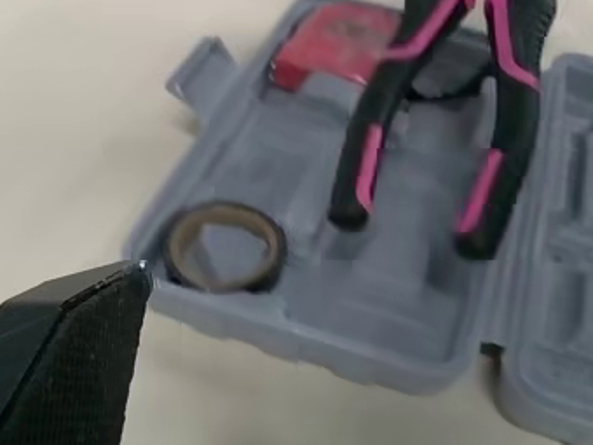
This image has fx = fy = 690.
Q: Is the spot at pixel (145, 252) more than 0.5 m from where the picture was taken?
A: No
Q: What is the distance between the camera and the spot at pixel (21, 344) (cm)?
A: 7.0 cm
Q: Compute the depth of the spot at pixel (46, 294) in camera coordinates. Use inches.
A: 3.1 in
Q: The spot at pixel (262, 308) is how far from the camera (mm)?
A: 226 mm
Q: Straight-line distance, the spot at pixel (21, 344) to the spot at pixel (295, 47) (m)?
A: 0.267 m
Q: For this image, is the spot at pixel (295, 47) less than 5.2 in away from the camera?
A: No
